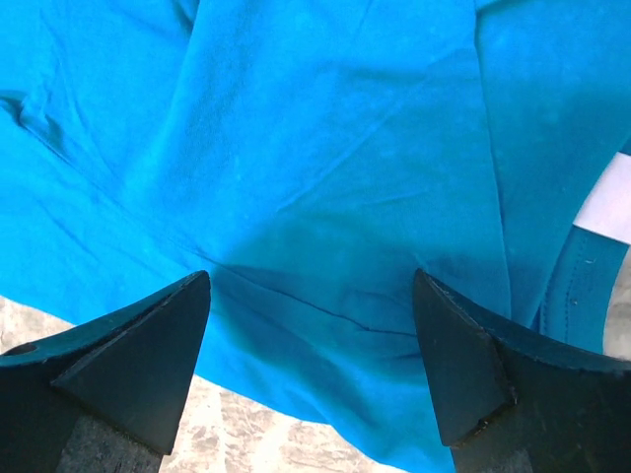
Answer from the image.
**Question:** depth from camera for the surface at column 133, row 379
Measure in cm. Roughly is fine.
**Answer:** 9

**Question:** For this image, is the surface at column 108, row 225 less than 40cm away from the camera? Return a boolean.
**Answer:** True

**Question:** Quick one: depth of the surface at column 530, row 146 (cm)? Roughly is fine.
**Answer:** 13

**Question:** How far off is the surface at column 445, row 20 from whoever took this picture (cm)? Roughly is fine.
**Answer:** 12

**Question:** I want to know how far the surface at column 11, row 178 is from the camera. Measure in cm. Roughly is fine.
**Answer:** 17

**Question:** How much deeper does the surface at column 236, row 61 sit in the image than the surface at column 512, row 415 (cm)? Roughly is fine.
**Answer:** 7

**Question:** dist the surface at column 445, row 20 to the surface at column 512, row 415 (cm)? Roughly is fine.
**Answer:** 11

